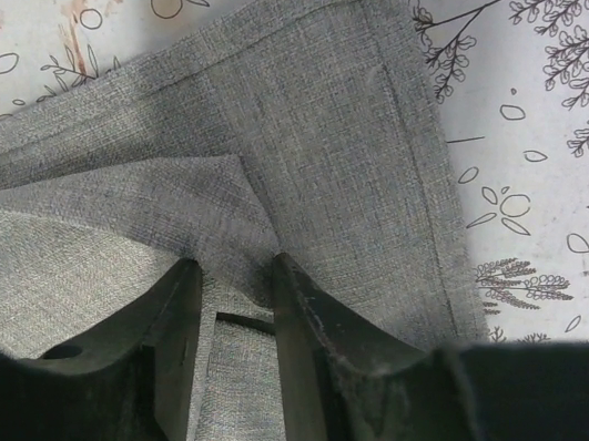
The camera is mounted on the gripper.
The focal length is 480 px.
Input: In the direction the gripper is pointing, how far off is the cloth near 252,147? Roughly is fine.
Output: 1 in
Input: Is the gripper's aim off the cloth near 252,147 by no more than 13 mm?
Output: no
